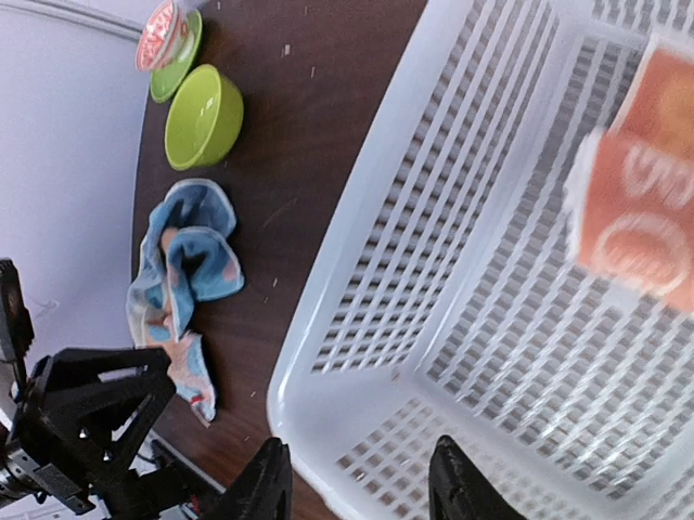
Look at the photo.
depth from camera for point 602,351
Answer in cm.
18.0 cm
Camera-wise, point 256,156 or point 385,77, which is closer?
Point 385,77
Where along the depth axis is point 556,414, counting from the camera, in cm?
19.4 cm
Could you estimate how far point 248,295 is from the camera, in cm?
35.5 cm
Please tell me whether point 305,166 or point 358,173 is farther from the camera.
Point 305,166
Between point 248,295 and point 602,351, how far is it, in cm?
30.7 cm
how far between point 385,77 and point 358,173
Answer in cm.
15.7 cm
